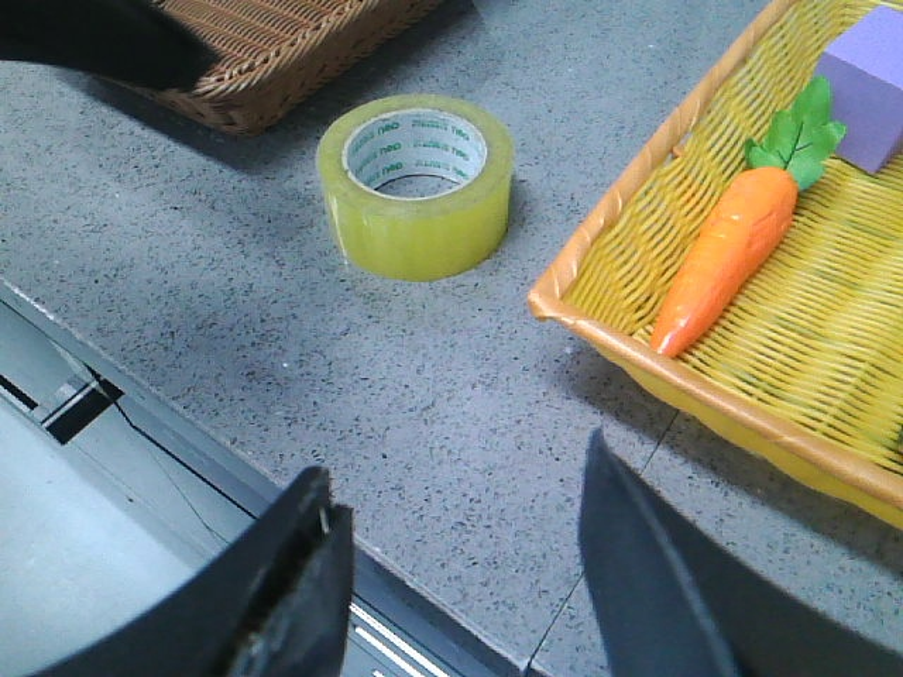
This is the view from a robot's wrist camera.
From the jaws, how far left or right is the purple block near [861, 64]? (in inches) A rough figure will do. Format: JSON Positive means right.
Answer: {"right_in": 9}
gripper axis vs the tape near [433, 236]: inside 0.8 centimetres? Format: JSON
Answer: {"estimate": false}
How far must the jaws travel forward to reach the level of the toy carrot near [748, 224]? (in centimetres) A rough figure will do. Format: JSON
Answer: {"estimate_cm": 26}
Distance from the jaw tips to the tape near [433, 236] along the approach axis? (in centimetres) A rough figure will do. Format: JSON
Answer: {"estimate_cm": 26}
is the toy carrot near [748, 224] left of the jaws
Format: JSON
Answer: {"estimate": false}
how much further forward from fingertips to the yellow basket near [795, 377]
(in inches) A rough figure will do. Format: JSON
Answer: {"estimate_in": 8}
